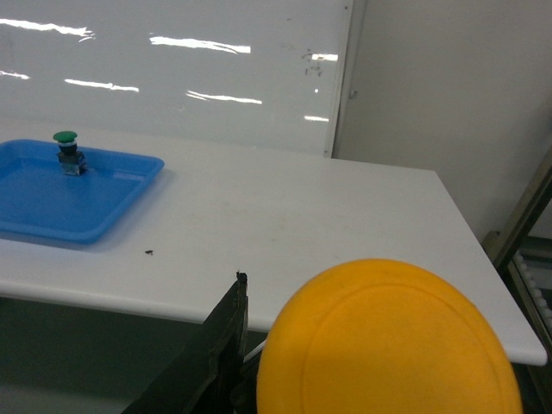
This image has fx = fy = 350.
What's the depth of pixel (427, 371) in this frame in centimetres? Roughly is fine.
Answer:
6 cm.
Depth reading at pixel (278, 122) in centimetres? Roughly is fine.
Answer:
83 cm.
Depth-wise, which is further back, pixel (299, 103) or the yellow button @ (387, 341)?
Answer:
Pixel (299, 103).
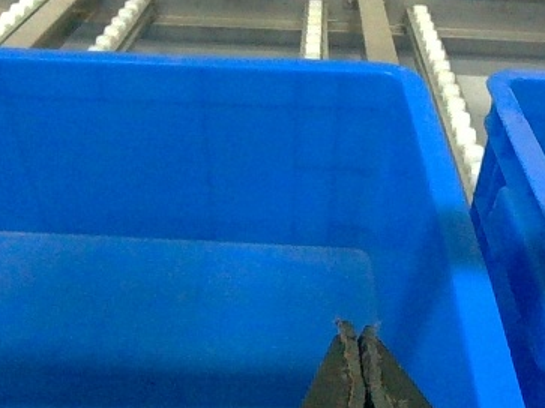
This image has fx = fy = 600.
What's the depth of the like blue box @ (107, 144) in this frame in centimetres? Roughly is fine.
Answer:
44 cm.
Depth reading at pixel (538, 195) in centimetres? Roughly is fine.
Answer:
31 cm.
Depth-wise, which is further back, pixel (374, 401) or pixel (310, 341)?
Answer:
Pixel (310, 341).
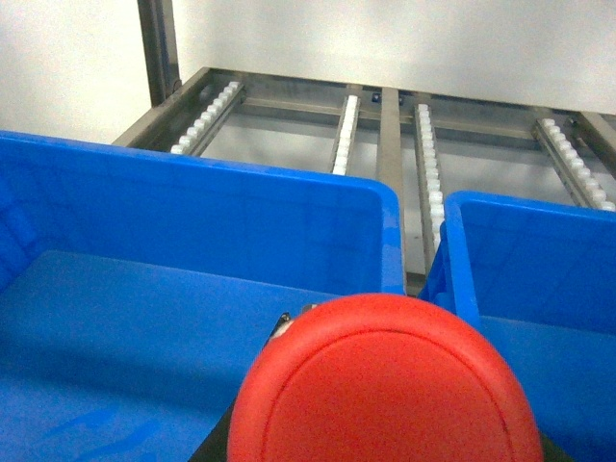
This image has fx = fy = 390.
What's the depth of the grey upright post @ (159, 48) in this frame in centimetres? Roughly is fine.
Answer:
78 cm.
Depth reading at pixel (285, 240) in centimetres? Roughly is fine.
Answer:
41 cm.
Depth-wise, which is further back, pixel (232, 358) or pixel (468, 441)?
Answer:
Pixel (232, 358).
